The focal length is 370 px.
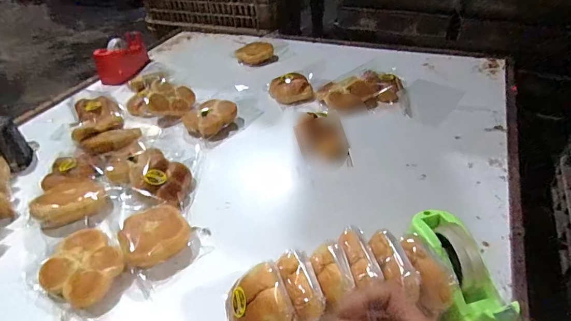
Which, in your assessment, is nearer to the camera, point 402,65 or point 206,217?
point 206,217

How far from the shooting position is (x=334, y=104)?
3.194 ft

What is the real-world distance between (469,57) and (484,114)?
0.33 m

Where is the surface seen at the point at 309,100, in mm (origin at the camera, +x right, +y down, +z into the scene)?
(67, -172, 1043)

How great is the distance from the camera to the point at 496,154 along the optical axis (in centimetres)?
82.1

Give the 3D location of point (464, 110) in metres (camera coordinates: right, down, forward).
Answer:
(0.490, -0.139, 1.003)

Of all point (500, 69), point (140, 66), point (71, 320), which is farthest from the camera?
point (140, 66)

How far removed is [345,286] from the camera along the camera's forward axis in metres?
0.46

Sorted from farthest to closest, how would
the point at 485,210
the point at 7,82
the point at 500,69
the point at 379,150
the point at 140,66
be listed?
1. the point at 7,82
2. the point at 140,66
3. the point at 500,69
4. the point at 379,150
5. the point at 485,210

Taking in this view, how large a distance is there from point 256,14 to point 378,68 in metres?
0.63

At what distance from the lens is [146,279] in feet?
1.96

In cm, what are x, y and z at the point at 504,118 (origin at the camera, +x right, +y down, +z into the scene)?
(55.3, -10.7, 92.3)

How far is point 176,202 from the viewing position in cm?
70.4

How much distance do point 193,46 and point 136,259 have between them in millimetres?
1020

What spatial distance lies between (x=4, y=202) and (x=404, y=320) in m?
0.81

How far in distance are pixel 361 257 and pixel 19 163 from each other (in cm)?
81.6

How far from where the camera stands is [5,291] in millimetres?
599

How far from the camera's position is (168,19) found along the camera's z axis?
1658 millimetres

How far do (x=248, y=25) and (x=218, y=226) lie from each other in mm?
1108

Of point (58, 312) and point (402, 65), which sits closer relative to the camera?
point (58, 312)

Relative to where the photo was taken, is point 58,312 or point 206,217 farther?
point 206,217

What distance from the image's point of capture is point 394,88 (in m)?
1.00

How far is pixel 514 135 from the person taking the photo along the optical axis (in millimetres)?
859
